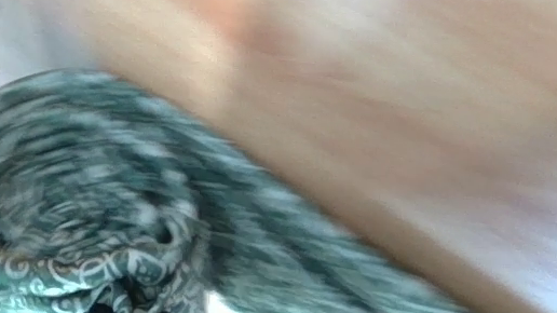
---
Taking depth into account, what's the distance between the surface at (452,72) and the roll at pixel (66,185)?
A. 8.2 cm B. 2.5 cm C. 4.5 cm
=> A. 8.2 cm
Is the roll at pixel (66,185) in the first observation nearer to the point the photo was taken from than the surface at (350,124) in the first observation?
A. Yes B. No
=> B. No
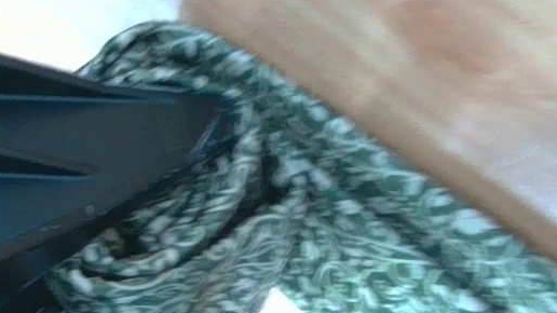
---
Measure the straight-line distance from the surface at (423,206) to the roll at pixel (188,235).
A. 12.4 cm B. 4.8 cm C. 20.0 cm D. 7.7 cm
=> B. 4.8 cm
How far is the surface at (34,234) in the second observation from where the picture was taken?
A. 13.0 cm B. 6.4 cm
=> A. 13.0 cm
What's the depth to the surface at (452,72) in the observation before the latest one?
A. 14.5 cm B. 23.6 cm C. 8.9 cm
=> C. 8.9 cm
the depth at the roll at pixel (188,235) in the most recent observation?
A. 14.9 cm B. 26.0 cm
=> A. 14.9 cm
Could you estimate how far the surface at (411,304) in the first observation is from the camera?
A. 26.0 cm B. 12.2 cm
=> B. 12.2 cm
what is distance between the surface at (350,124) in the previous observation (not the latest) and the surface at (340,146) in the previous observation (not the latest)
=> 0.6 cm
